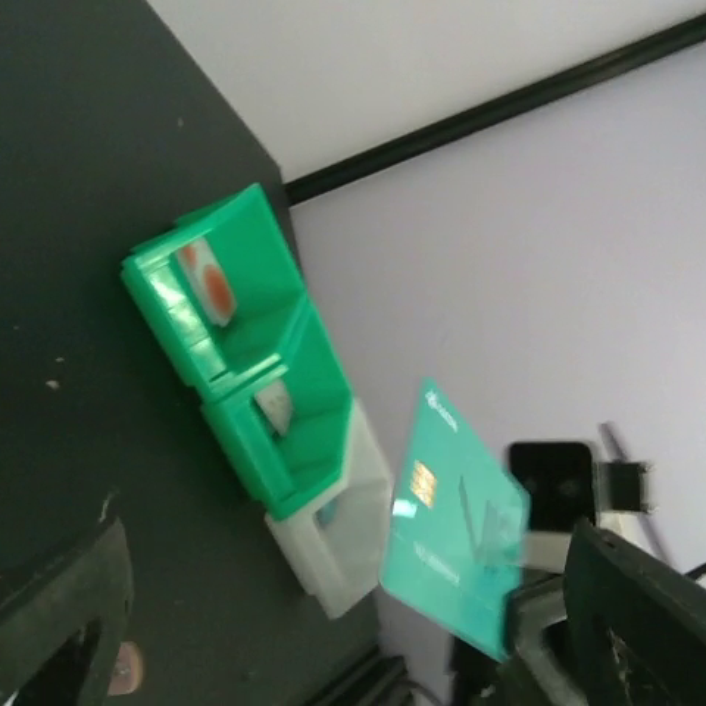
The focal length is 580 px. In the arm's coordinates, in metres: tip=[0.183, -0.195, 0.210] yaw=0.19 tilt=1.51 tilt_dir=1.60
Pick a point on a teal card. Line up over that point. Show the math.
Teal card: at (453, 537)
Where the gripper would land: left of the image
Gap right in the image ≈ 0.051 m
Gap up in the image ≈ 0.037 m
Image right, in the arm's axes = (cos(yaw), sin(yaw)) = (cos(0.19), sin(0.19)) = (0.982, 0.189)
Image up, in the arm's axes = (-sin(yaw), cos(yaw)) = (-0.189, 0.982)
Move = gap right * image right + gap up * image up = 0.051 * (0.982, 0.189) + 0.037 * (-0.189, 0.982) = (0.043, 0.046) m
Target = tip + move = (0.183, -0.195) + (0.043, 0.046) = (0.226, -0.149) m
Distance to move = sqrt(0.043^2 + 0.046^2) = 0.063 m
Already lined up (within 0.02 m)? 0.063 >= 0.02, so no
